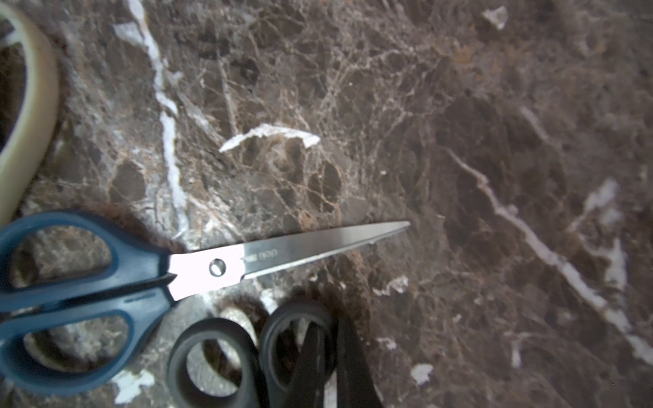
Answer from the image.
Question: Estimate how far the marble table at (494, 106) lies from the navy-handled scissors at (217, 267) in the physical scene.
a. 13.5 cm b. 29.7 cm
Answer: a.

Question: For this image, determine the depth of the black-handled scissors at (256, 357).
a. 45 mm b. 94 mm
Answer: b.

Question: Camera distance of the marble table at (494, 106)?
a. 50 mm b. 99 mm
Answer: b.

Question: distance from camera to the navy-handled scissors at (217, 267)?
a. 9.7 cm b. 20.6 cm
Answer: a.

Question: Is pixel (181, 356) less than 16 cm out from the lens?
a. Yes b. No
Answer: a.

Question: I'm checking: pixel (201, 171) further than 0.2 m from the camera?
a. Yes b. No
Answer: b.

